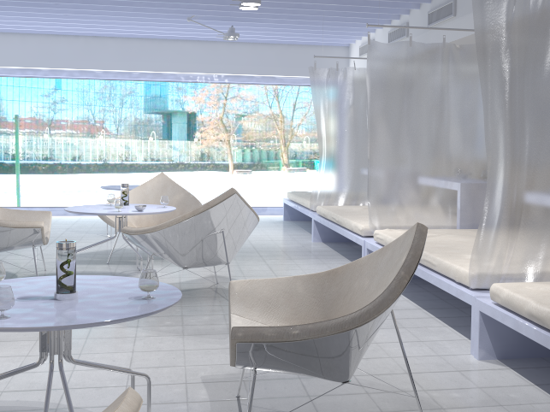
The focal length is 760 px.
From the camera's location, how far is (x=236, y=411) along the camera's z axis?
3.01m

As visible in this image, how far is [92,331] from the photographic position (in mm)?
4270

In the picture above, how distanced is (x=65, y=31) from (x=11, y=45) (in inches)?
33.0

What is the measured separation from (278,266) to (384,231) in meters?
1.20

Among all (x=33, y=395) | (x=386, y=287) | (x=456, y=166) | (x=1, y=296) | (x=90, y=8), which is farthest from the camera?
(x=90, y=8)

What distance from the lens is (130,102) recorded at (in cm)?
1222

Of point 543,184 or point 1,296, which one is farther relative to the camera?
point 543,184

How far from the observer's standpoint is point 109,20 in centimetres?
897

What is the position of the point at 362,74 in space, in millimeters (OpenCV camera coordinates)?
(936, -1409, 8051)

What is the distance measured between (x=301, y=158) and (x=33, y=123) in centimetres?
428

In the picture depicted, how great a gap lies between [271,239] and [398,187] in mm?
2594

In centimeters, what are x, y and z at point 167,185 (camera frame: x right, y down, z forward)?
(-100, -20, 711)

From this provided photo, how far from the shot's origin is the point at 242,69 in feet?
34.9

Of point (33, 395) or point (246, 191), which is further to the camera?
point (246, 191)

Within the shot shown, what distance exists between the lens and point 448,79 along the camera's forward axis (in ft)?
19.3

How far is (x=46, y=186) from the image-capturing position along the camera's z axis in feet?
39.9

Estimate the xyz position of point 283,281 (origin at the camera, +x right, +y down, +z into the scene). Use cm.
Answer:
(4, 32, 324)

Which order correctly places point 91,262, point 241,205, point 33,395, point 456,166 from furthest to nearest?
point 91,262, point 456,166, point 241,205, point 33,395

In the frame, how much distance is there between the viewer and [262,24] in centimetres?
921

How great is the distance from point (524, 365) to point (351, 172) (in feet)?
15.2

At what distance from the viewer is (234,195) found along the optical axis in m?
4.88

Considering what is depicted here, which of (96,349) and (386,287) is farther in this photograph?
(96,349)

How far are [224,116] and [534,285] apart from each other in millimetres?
9342
